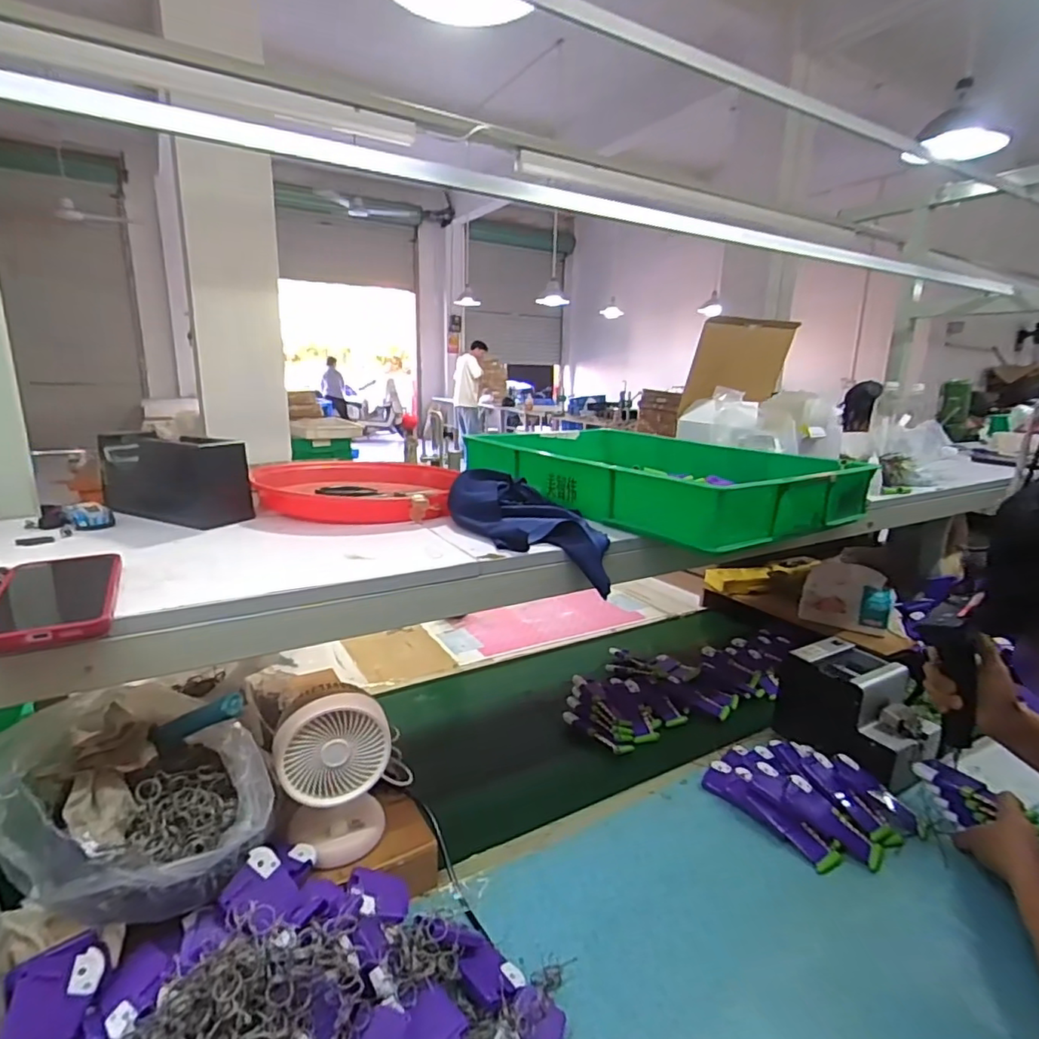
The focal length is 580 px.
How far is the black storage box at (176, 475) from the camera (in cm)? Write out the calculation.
Edges: (101, 476), (252, 489)
Physical size ≈ 19.3 cm
Apparent size = √((252 − 101)² + (489 − 476)²) = 152 px
Distance from the camera = focal length × physical size / apparent size = 580 × 19.3 / 152 = 73.6 cm
